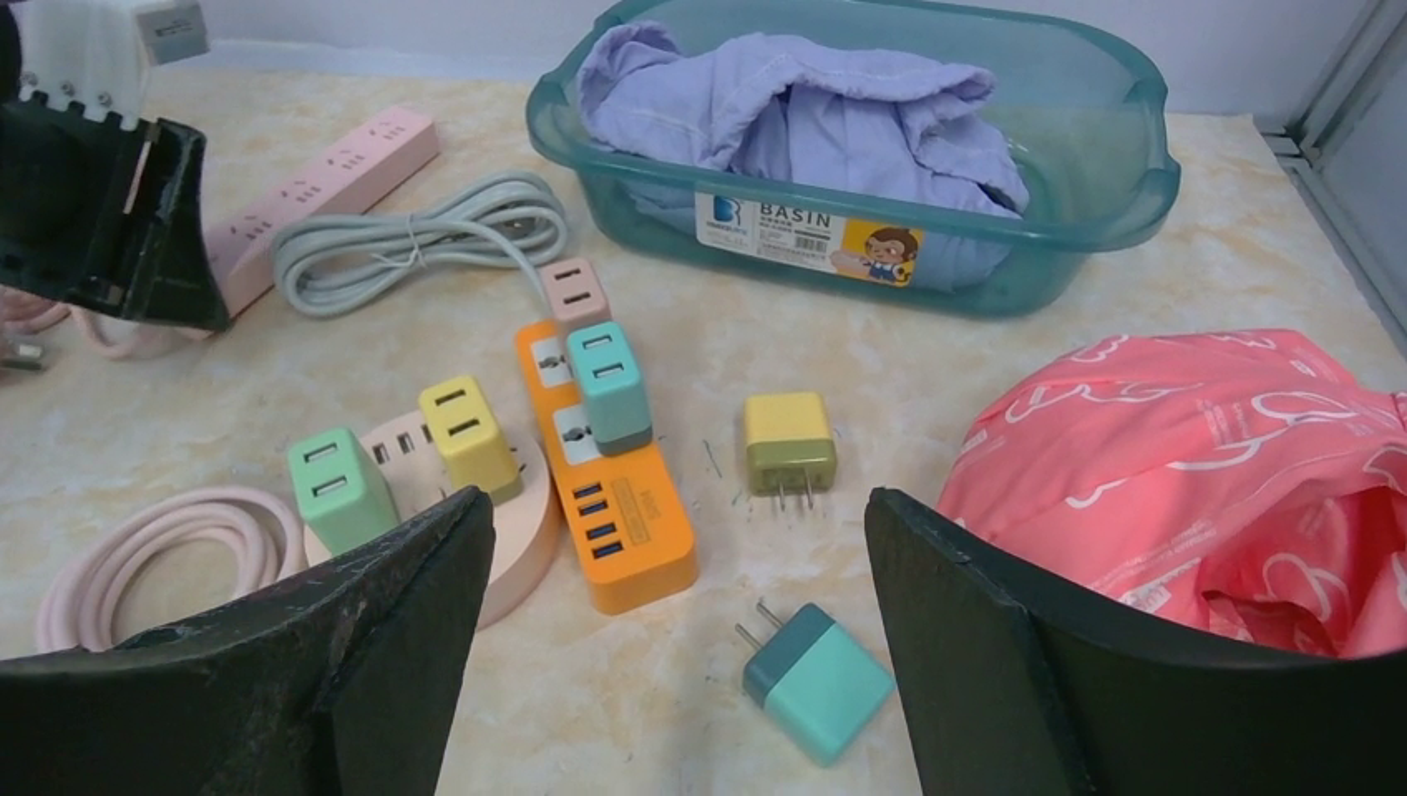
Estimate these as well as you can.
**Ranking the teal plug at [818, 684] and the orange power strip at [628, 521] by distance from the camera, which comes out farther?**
orange power strip

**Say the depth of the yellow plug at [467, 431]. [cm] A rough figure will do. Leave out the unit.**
29

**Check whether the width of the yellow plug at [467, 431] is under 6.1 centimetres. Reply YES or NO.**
YES

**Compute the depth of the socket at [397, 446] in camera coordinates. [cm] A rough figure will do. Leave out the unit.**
34

